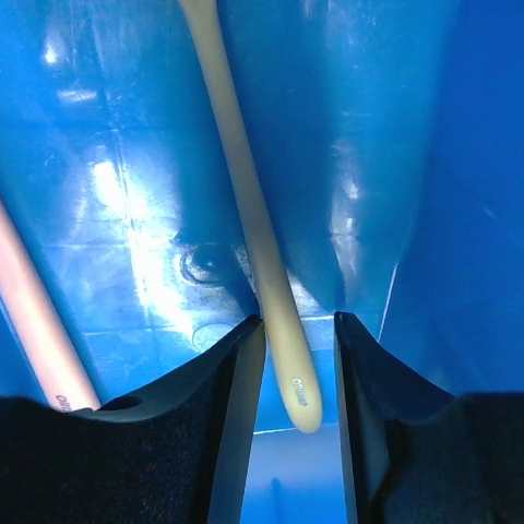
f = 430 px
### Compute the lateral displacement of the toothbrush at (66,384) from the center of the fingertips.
7.6 cm to the left

